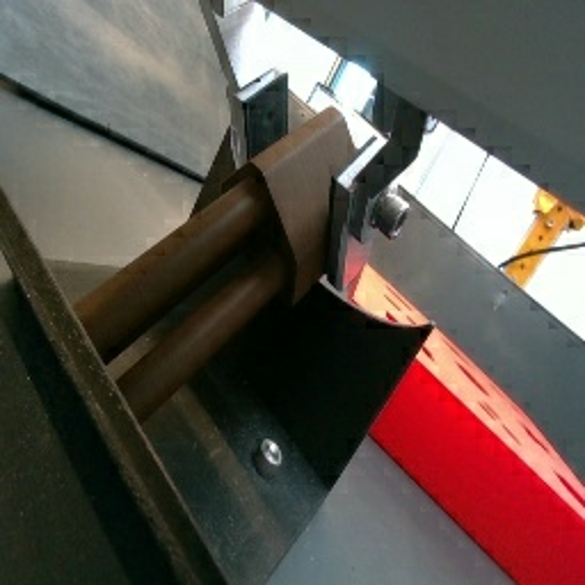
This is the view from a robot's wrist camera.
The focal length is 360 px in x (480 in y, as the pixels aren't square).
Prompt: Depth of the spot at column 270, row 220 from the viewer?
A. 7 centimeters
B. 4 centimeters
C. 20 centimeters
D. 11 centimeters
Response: D.

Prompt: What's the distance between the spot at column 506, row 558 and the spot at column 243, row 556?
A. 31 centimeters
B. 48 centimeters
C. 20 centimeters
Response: C.

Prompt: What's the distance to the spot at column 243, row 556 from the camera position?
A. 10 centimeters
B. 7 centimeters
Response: A.

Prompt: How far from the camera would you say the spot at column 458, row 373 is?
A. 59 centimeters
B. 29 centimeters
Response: B.

